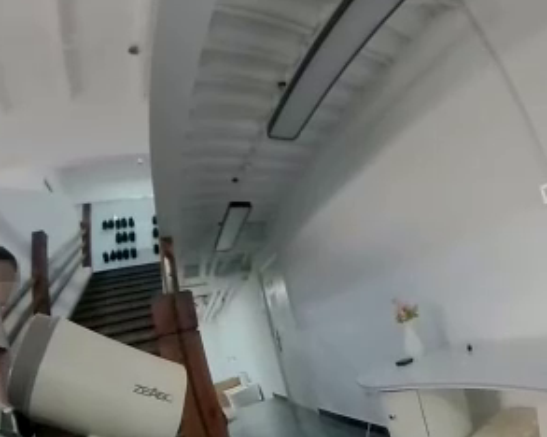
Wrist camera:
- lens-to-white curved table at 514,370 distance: 1.7 feet
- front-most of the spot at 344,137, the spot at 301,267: The spot at 344,137
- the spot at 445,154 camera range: 4.3 feet
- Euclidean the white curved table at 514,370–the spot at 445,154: 3.7 feet
